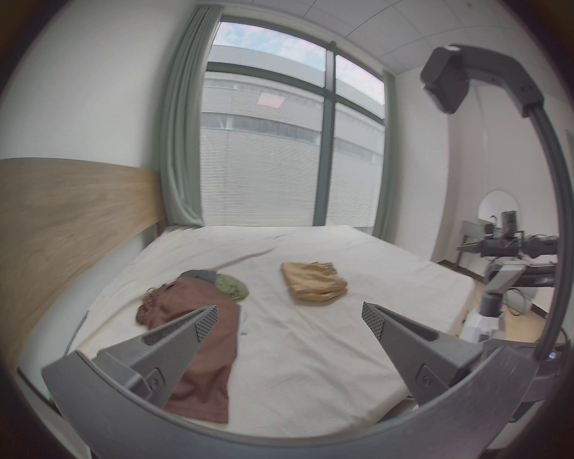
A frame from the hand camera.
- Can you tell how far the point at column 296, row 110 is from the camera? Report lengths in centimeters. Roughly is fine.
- roughly 142 cm
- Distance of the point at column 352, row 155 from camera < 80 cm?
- no
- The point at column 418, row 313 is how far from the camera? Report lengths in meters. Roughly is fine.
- roughly 0.43 m
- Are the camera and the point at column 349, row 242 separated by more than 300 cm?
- no
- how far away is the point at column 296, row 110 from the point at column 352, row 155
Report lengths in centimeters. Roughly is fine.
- roughly 87 cm
